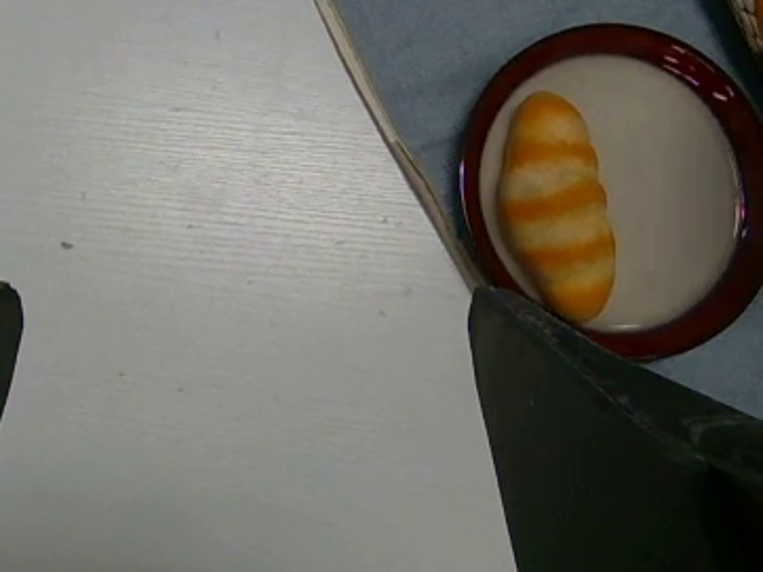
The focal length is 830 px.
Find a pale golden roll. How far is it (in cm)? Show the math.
Position in the image: (551, 201)
Edges: (532, 93), (575, 319)
Size in pixels = √((575 - 532)² + (319 - 93)²) = 230 px
Actual size ≈ 13.3 cm
Distance = focal length × actual size / size in pixels = 830 × 13.3 / 230 = 48.0 cm
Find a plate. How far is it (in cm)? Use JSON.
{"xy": [681, 148], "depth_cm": 51.4}
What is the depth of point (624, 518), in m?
0.086
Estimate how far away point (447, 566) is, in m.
0.476
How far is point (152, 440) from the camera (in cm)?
46.9
